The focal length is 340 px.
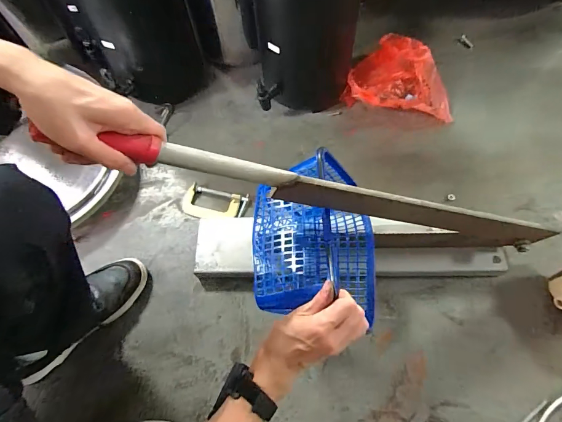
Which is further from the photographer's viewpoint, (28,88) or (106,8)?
(106,8)

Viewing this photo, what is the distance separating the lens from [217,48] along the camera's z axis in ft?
3.09

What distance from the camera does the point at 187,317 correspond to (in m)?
0.67

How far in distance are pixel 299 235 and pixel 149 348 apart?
348mm

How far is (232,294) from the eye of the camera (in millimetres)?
686

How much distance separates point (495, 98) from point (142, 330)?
0.99 meters

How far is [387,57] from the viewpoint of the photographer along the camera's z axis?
0.87 metres

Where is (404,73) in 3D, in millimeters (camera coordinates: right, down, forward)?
(312, -346, 867)

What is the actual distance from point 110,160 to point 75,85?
0.07 metres

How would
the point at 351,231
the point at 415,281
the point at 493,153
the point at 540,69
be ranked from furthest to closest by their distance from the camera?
the point at 540,69
the point at 493,153
the point at 415,281
the point at 351,231

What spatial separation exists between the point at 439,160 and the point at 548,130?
0.28m

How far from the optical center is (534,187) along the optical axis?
2.451 feet

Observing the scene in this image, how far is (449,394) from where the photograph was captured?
1.932 feet

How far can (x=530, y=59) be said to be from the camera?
3.107 ft

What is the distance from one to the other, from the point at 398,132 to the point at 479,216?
37.8 centimetres

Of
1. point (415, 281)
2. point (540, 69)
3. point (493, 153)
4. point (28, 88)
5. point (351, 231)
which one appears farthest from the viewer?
point (540, 69)

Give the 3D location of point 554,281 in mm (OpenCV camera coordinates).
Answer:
(492, 127, 619)

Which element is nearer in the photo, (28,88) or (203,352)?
(28,88)

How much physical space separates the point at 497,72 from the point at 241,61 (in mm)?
698

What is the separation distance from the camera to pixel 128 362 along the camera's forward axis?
635 millimetres

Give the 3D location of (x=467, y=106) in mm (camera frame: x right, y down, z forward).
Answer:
(469, -264, 869)

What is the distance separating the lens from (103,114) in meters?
0.33

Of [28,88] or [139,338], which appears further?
[139,338]
